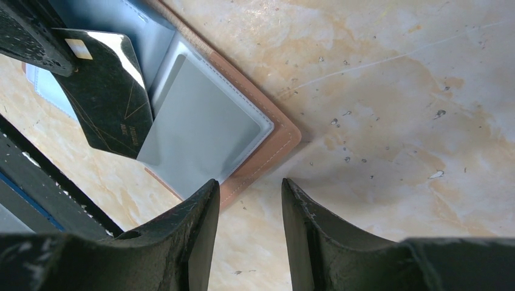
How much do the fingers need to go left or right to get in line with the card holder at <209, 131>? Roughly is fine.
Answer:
Left: 2 cm.
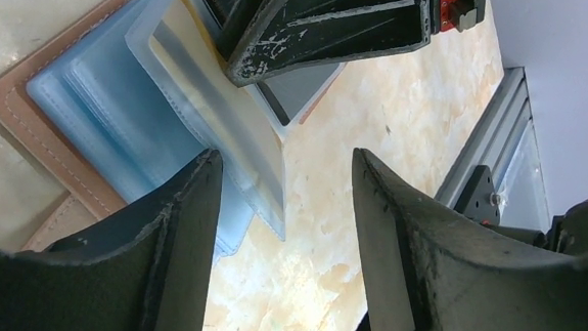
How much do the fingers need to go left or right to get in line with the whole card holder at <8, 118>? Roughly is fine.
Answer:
Left: 8 cm.
